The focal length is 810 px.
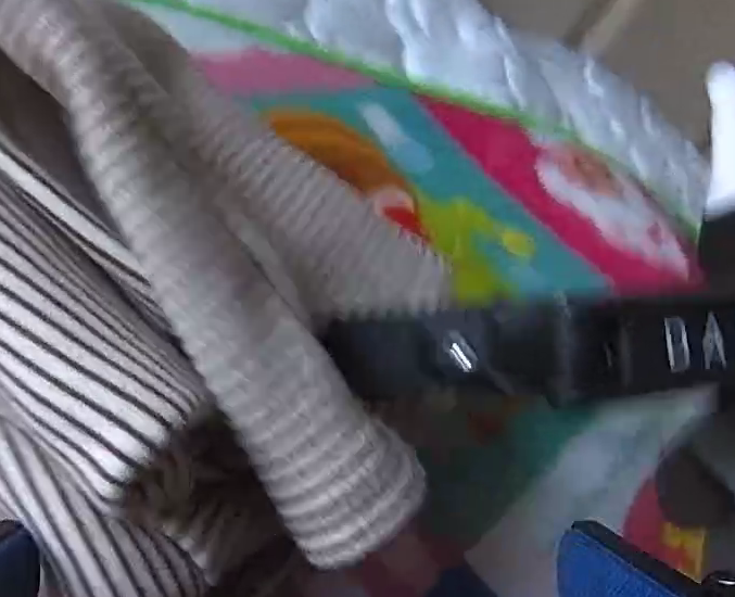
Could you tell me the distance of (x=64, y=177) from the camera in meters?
0.137

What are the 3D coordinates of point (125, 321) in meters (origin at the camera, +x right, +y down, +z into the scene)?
(-0.040, 0.004, 0.132)

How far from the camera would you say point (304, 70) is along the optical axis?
1.247 ft

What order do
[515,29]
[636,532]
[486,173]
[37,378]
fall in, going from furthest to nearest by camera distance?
[515,29], [486,173], [636,532], [37,378]

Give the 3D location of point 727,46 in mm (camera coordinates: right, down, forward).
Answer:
(340, -236, 684)

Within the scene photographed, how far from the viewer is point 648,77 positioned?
701 millimetres

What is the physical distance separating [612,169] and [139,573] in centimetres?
44.1

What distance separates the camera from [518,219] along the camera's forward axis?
1.280 feet

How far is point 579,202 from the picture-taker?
17.02 inches

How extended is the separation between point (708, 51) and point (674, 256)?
13.44 inches

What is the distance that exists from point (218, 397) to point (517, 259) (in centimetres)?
25.0

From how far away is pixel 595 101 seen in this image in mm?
633

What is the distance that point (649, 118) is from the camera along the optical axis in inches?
27.34

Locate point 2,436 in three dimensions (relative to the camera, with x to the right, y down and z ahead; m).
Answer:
(-0.063, 0.024, 0.129)

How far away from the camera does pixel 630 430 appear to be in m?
0.320

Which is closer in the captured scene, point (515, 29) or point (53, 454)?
point (53, 454)

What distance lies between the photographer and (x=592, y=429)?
1.015ft

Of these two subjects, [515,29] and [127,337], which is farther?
[515,29]

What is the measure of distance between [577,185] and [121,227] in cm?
35.7

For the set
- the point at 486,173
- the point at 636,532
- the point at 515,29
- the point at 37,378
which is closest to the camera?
the point at 37,378

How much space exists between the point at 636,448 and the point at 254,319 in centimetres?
22.8

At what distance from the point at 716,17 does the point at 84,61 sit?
0.689 meters
